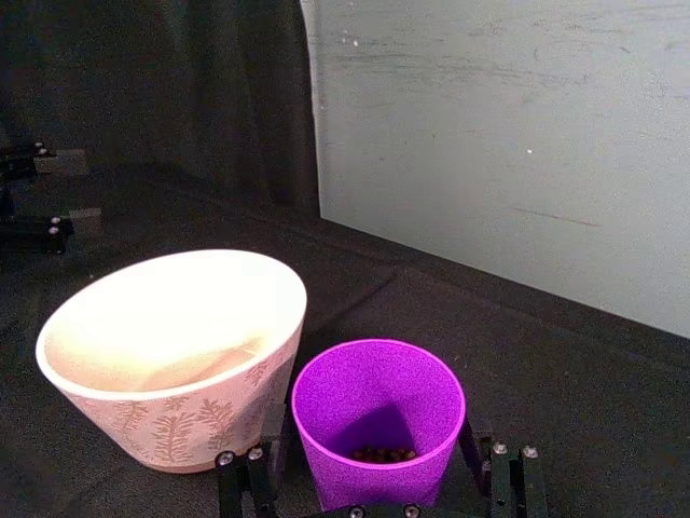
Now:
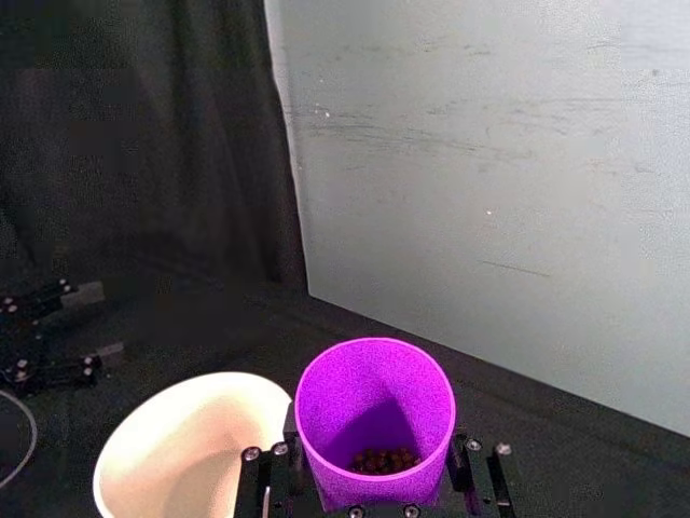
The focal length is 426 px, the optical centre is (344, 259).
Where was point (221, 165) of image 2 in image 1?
[238, 97]
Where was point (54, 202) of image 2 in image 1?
[57, 118]
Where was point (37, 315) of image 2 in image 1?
[2, 178]
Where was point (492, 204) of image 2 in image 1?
[533, 140]
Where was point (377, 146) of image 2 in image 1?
[408, 77]
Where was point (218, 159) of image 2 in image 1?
[234, 89]
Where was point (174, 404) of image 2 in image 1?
[157, 280]
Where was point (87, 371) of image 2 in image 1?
[53, 230]
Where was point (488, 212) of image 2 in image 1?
[529, 150]
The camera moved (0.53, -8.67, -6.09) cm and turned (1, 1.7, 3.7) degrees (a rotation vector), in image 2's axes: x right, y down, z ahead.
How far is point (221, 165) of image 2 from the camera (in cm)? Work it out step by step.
Match in image 1: (238, 97)
Lens distortion: small
Without the rotation = (238, 97) rotated by (-1, -1.7, -3.7) degrees = (215, 112)
Parallax in y = 112 - 165 = -53 px
Pixels from centre = 112 - 259 = -147 px
Depth = (focal length * move down - pixels from centre * move ahead) / parallax = (426 * (-8.67) - (-147) * (-6.09)) / (-53) = (-3693.42 - 895.23) / (-53) = -4588.65 / (-53) = 86.6 cm
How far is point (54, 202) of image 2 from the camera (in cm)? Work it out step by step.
Match in image 1: (57, 118)
Lens distortion: small
Without the rotation = (57, 118) rotated by (-1, -1.7, -3.7) degrees = (31, 143)
Parallax in y = 143 - 202 = -59 px
Pixels from centre = 143 - 259 = -116 px
Depth = (focal length * move down - pixels from centre * move ahead) / parallax = (426 * (-8.67) - (-116) * (-6.09)) / (-59) = (-3693.42 - 706.44) / (-59) = -4399.86 / (-59) = 74.6 cm
